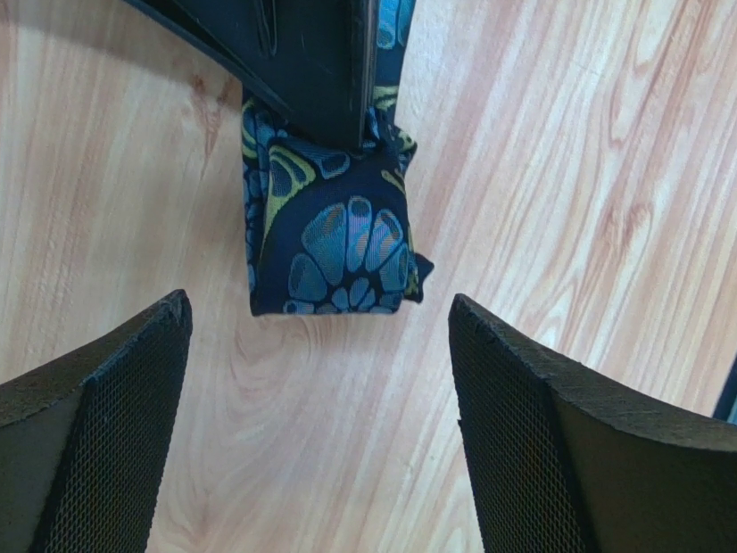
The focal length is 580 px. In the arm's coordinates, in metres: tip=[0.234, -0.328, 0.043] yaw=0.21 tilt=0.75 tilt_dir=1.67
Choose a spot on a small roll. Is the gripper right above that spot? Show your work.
Small roll: at (333, 246)
Spot straight below the gripper: (318, 311)
Offset right in the picture: about 0.003 m
Offset up in the picture: about 0.018 m
Picture right, in the arm's axes = (cos(yaw), sin(yaw)) = (cos(0.21), sin(0.21)) = (0.978, 0.208)
Picture up, in the arm's axes = (-sin(yaw), cos(yaw)) = (-0.208, 0.978)
Move = offset right * picture right + offset up * picture up = 0.003 * (0.978, 0.208) + 0.018 * (-0.208, 0.978) = (-0.001, 0.018) m
Target = tip + move = (0.234, -0.328) + (-0.001, 0.018) = (0.233, -0.310) m
Length of the move = sqrt((-0.001)^2 + 0.018^2) = 0.018 m
Lined up (within 0.02 m)? 0.018 < 0.02, so yes
